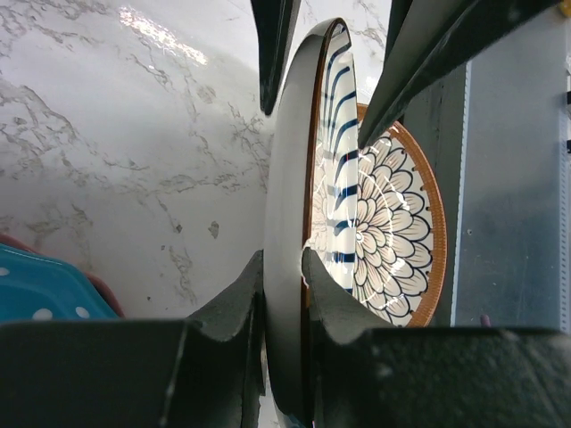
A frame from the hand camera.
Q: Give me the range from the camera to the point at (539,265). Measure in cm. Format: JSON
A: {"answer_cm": 55.4}
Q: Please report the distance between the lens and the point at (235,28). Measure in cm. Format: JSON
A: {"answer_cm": 25.8}
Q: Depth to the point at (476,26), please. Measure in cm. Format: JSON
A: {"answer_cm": 8.9}
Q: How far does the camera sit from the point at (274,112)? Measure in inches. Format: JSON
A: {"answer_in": 10.7}
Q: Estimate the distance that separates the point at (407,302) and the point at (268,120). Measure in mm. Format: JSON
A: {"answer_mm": 198}
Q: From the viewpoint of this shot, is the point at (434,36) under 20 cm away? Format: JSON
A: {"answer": true}
